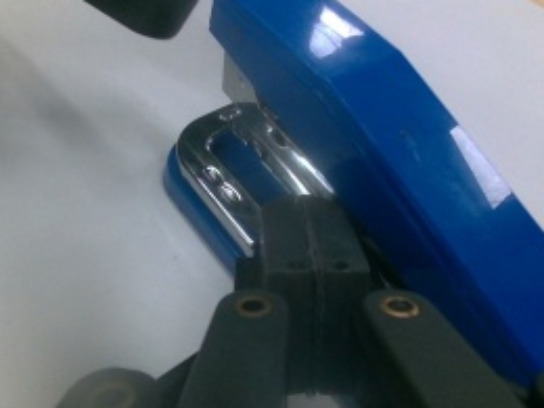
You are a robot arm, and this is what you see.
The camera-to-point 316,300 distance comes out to 7.4 cm.
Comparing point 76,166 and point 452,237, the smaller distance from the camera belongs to point 452,237.
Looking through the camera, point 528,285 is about 8.3 cm away.
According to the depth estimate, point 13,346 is 10.6 cm from the camera.
